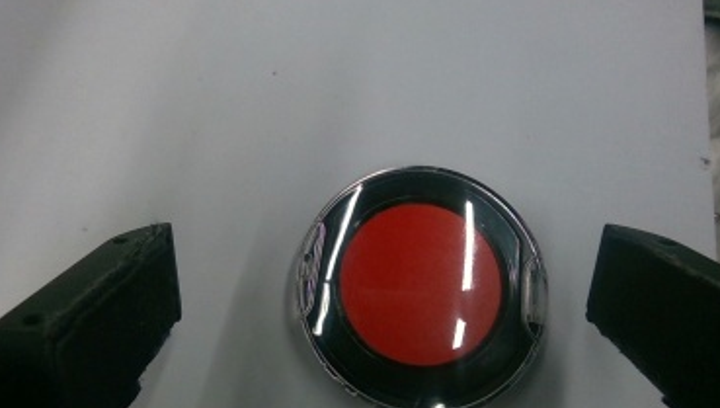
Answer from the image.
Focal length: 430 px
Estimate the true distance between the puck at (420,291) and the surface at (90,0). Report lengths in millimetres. 153
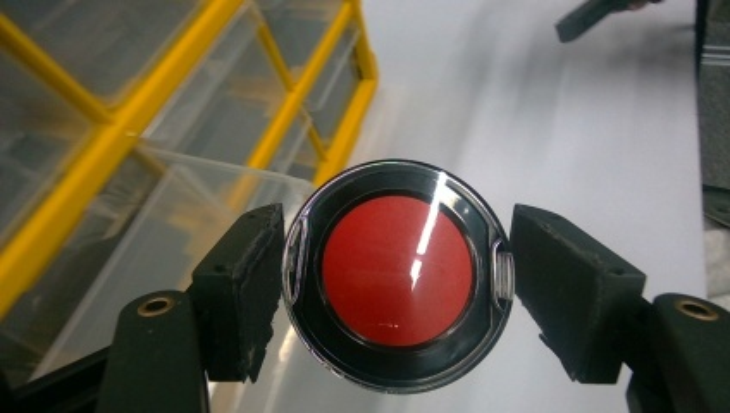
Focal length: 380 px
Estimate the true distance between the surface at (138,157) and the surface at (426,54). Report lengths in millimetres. 385
